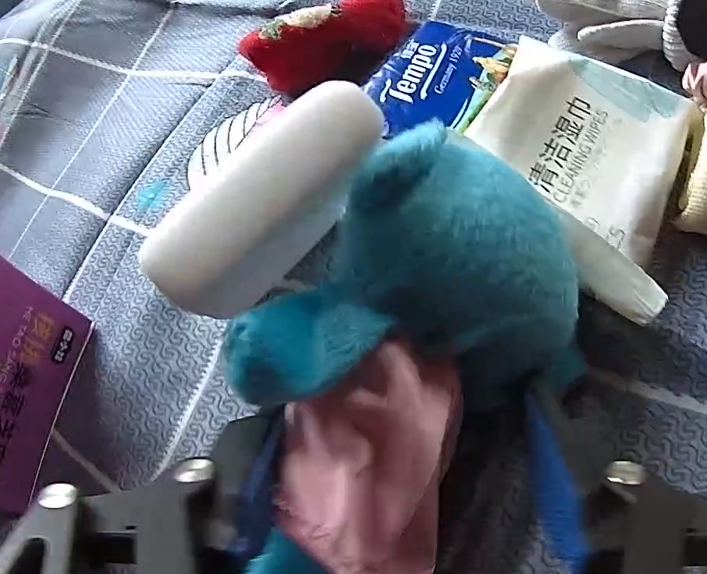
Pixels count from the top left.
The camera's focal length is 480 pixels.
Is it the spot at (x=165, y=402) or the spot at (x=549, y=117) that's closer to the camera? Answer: spot at (x=549, y=117)
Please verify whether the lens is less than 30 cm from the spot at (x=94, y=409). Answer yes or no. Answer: yes
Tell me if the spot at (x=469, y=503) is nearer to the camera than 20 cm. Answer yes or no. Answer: yes
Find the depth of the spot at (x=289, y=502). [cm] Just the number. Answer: 9.3
